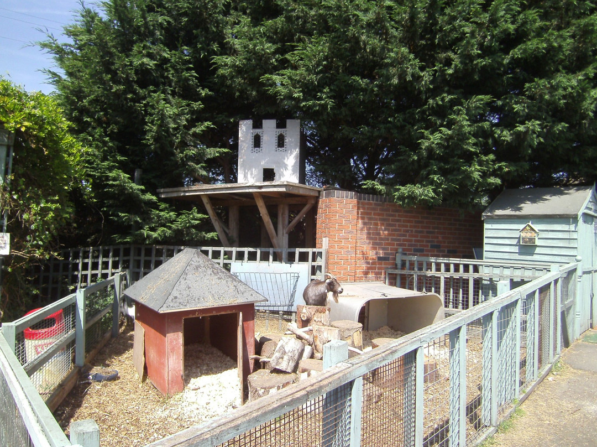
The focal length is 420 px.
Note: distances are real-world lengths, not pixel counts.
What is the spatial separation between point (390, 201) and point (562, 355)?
3508mm

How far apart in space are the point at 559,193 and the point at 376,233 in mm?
2997

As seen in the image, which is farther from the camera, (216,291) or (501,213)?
(501,213)

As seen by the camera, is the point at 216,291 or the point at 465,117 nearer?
the point at 216,291

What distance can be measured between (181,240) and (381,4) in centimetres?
556

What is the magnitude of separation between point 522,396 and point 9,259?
650cm

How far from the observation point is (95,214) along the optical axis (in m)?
8.49

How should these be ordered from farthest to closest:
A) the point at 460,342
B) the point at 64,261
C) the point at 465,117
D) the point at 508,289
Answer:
the point at 64,261 → the point at 465,117 → the point at 508,289 → the point at 460,342

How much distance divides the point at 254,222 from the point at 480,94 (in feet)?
20.9

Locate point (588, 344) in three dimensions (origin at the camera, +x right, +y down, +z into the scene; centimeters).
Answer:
(392, 163, 561)

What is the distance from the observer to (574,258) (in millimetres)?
5734

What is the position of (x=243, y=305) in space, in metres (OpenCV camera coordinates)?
(-0.64, 0.95, 4.86)

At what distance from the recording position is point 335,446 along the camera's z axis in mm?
1929

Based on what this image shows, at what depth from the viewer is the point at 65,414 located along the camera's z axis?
405 centimetres

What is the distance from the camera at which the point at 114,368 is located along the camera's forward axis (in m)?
5.40

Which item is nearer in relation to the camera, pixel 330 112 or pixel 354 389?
pixel 354 389

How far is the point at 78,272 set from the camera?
7848 mm

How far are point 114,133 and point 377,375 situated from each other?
23.8 ft

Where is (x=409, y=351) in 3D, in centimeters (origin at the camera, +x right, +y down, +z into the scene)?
(64, 73, 238)

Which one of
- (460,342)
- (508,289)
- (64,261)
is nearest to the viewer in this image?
(460,342)

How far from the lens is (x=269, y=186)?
677 cm

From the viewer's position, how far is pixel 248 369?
4855 millimetres

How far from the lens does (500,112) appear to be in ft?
23.5
